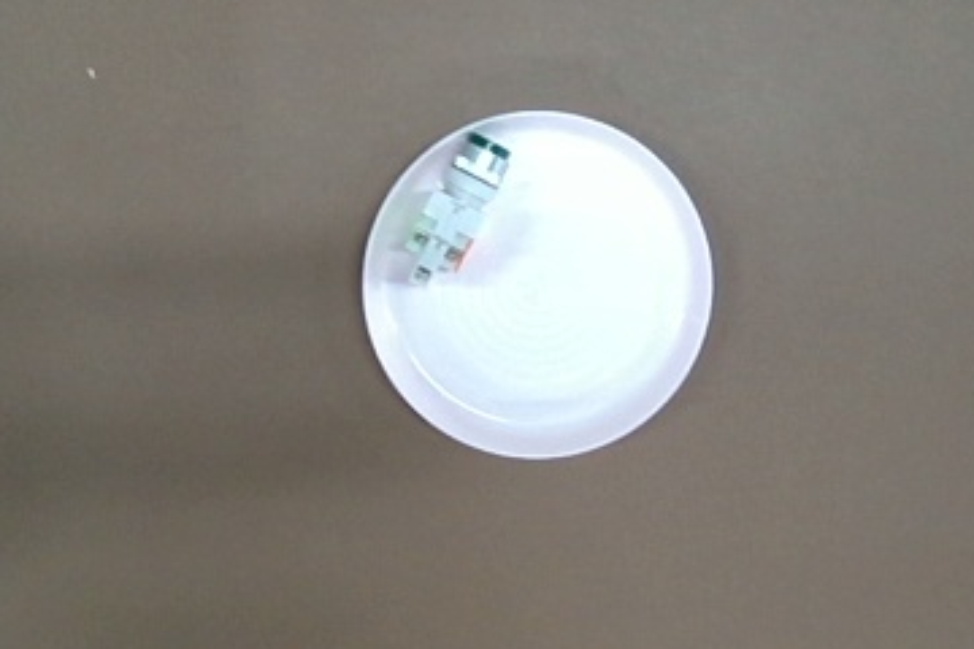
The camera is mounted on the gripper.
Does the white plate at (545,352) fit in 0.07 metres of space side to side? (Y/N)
N.
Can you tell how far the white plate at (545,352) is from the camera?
Approximately 570 millimetres.
